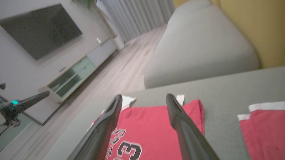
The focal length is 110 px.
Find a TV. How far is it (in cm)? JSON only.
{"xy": [40, 29], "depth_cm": 191.3}
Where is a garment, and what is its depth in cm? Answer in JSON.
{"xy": [145, 124], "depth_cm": 34.3}
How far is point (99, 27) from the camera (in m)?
3.164
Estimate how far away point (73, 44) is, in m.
2.483
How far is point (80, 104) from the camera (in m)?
1.792
